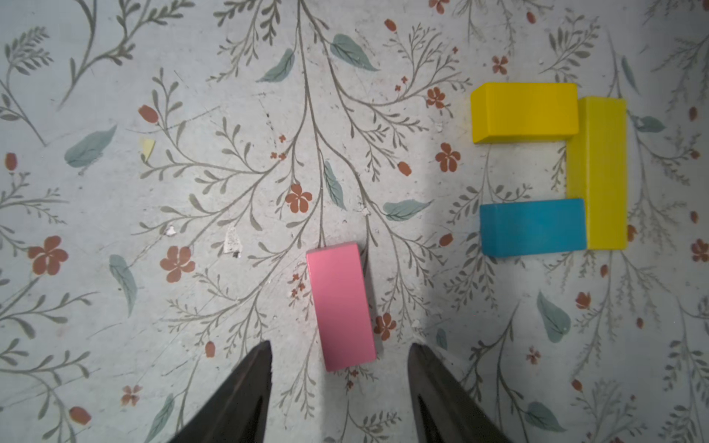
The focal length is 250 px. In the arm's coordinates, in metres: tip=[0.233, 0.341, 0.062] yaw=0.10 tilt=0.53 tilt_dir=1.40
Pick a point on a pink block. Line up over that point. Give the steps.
Pink block: pixel (341, 306)
Going straight down, the gripper lands at: (335, 322)
Gap right in the image ≈ 0.003 m
Gap up in the image ≈ 0.007 m
Image right, in the arm's axes = (cos(yaw), sin(yaw)) = (cos(0.10), sin(0.10)) = (0.995, 0.100)
Image up, in the arm's axes = (-sin(yaw), cos(yaw)) = (-0.100, 0.995)
Move = gap right × image right + gap up × image up = 0.003 × (0.995, 0.100) + 0.007 × (-0.100, 0.995) = (0.002, 0.007) m
New position = tip + move = (0.233, 0.341) + (0.002, 0.007) = (0.235, 0.348) m
Distance to move = √(0.002² + 0.007²) = 0.007 m
Lined up before the move (within 0.02 m)? 0.007 < 0.02, so yes
